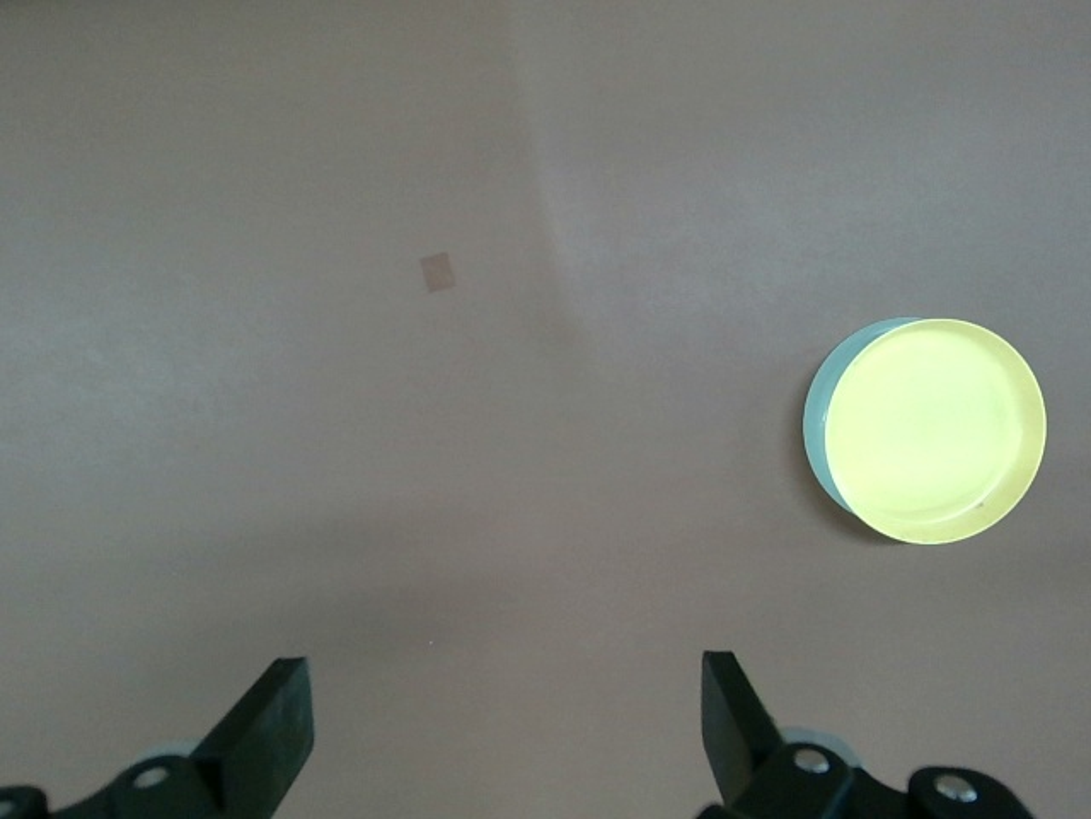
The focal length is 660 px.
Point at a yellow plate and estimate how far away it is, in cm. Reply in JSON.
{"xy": [938, 410], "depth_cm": 55.5}
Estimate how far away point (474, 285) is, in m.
0.55
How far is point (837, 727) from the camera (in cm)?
58.5
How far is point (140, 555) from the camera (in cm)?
56.3
